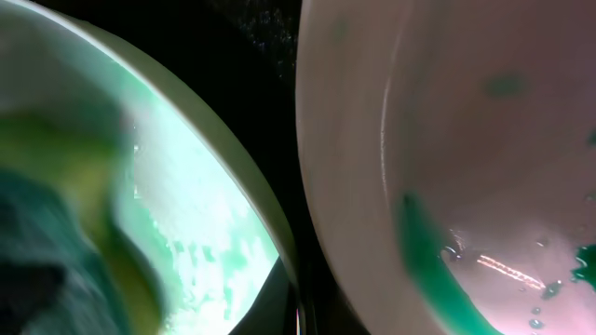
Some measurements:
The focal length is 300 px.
Tell me the distance between the camera and the point at 110,89. (Unit: millimeters) Number only. Answer: 101
Tell me the distance between the camera and the point at 146,91. (Unit: millimeters) Number only. Answer: 96
Tell me the distance between the camera and the point at 135,191. (Unit: millimeters) Number only. Answer: 116
Tell me the distance between the camera and the point at 361,46. (Unit: millimeters) Number only. Answer: 70
